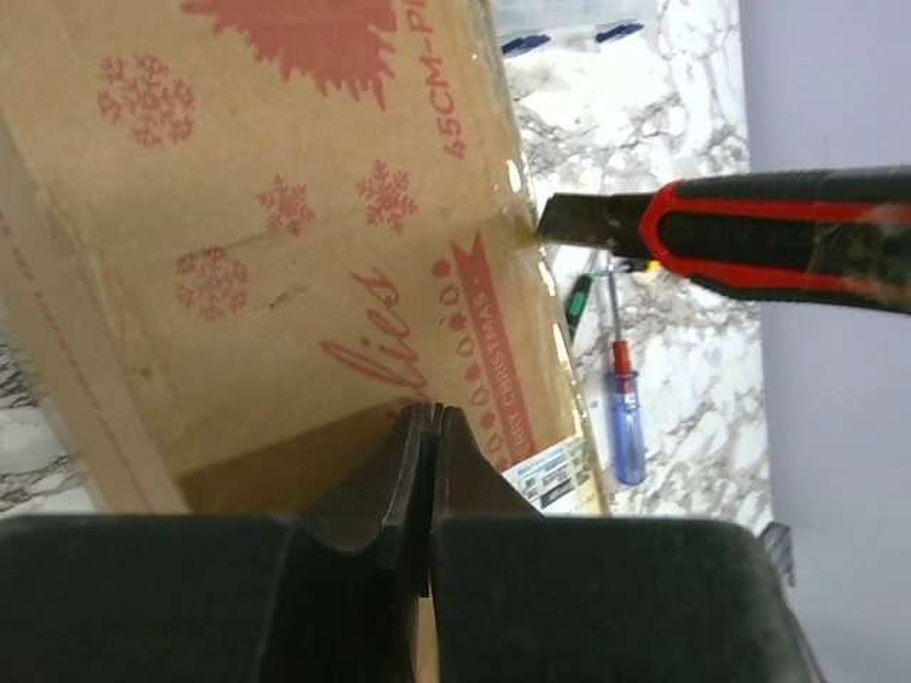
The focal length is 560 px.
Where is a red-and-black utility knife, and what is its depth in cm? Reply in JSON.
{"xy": [802, 235], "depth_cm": 13.2}
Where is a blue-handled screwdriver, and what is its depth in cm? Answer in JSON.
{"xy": [628, 441], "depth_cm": 45.3}
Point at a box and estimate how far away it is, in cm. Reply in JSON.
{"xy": [266, 242], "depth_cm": 12.8}
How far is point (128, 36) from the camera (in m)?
0.108
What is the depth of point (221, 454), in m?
0.121
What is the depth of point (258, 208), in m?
0.126
